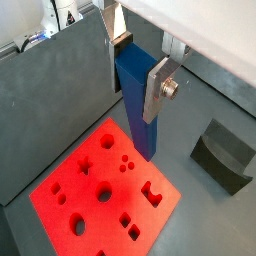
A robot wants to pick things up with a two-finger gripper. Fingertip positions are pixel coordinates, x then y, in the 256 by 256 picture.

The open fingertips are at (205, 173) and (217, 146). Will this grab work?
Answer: Yes

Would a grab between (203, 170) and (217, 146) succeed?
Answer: Yes

